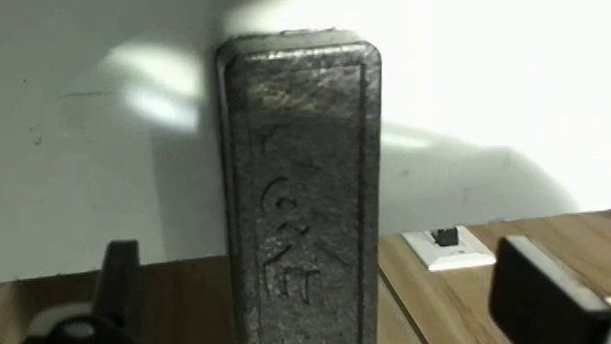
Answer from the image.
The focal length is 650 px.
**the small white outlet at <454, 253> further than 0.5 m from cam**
Yes

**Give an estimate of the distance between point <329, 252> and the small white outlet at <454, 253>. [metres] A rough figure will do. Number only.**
0.61

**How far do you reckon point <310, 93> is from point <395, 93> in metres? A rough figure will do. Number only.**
0.05

